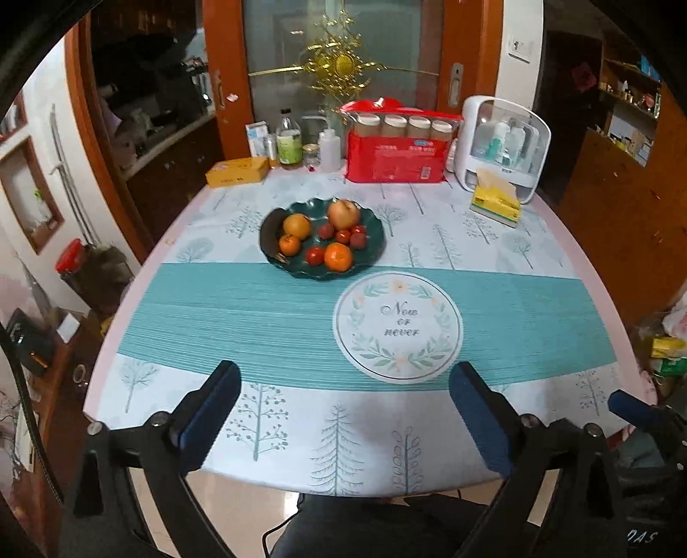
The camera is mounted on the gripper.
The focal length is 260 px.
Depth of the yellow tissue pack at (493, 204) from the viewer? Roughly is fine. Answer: 55 cm
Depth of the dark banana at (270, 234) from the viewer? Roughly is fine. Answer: 46 cm
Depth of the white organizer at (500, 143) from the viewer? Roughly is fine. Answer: 59 cm
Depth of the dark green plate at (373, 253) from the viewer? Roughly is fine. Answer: 45 cm
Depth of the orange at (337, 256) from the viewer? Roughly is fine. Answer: 42 cm
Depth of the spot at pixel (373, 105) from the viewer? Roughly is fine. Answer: 52 cm
